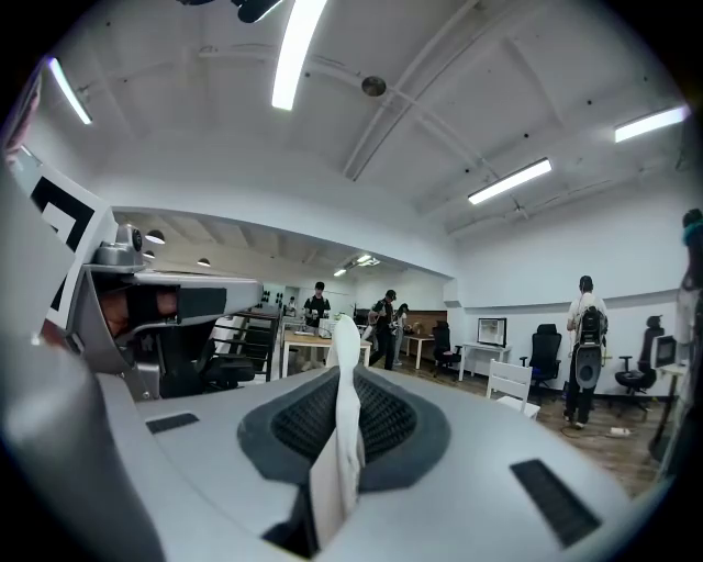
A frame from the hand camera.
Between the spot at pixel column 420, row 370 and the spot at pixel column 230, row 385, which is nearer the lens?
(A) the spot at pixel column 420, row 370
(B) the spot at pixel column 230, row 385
B
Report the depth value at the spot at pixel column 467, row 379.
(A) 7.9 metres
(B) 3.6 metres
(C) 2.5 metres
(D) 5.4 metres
C
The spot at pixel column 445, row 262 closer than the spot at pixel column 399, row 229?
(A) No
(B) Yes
A
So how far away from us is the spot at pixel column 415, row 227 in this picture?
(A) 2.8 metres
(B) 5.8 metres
A
